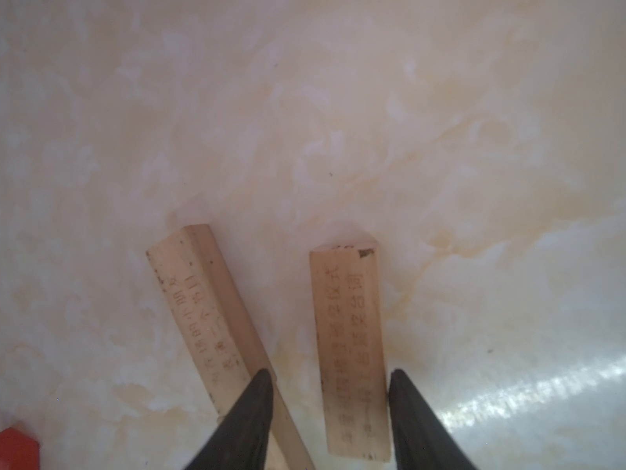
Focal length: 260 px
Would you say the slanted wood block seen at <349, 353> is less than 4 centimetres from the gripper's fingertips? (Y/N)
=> Y
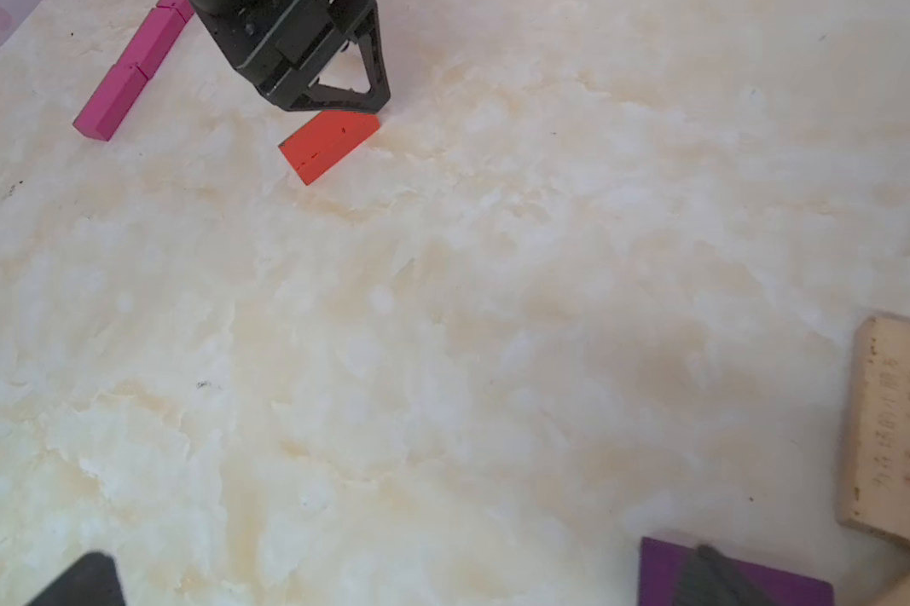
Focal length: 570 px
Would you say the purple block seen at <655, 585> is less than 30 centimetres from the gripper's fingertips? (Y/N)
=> Y
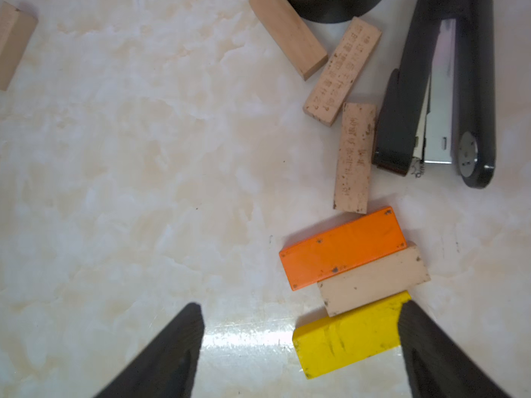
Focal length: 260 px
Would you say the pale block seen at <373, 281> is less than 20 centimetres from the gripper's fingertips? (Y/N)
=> Y
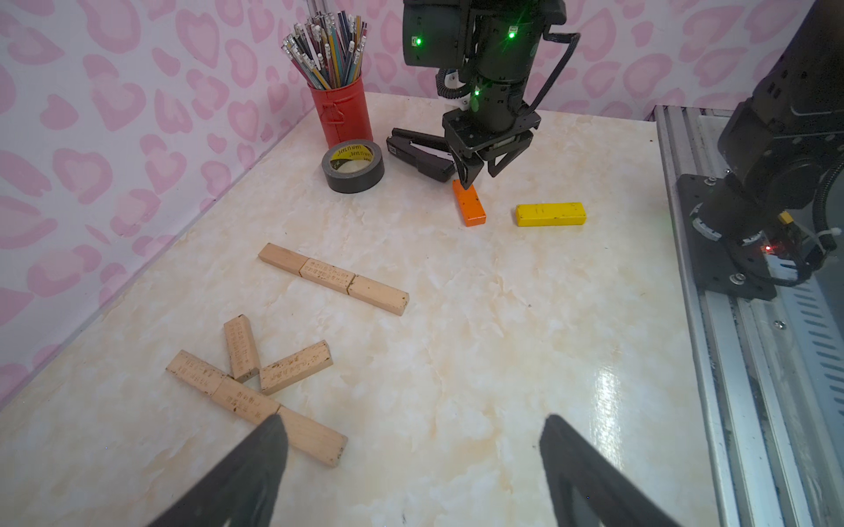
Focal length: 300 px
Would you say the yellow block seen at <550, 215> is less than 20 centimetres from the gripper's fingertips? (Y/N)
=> N
